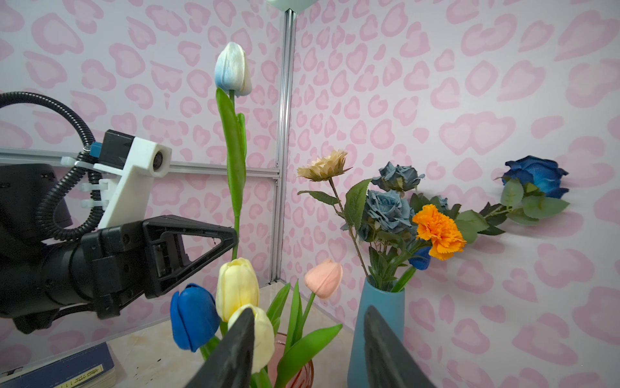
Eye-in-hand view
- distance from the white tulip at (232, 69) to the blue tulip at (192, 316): 8 inches.
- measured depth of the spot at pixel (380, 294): 15 inches.
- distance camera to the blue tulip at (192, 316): 6 inches.
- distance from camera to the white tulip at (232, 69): 8 inches.
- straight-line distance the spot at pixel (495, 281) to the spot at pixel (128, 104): 35 inches.
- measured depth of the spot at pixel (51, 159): 18 inches.
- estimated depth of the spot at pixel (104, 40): 20 inches.
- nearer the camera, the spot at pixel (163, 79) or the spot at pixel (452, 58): The spot at pixel (452, 58).
